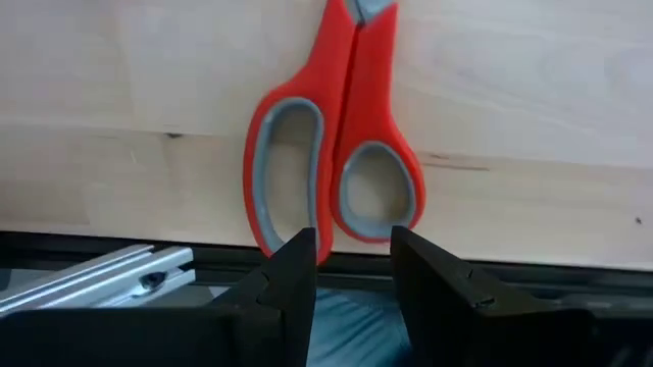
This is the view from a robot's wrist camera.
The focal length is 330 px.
What's the range from the camera to the spot at pixel (343, 287)? Answer: 6.9 inches.
how far away is the red-handled scissors at (332, 153) from the camera in this shot Answer: 5.2 inches.
is the spot at pixel (448, 86) closer than 3 inches to the camera
Write 1 for yes and 0 for no. Answer: 0
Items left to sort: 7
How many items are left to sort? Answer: There are 7 items left to sort.
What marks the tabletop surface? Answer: Wood grain with small dark spots
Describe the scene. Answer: A pair of scissors with red and grey handles lies on a pale wooden surface, with the blades mostly out of view. Dark gripper fingers reach in from the bottom, and a silver metal bar is at the lower left.
Distance of the spot at pixel (502, 262) from the lens? Answer: 6.6 inches.
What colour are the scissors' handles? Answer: The handles are red with grey inner rims.
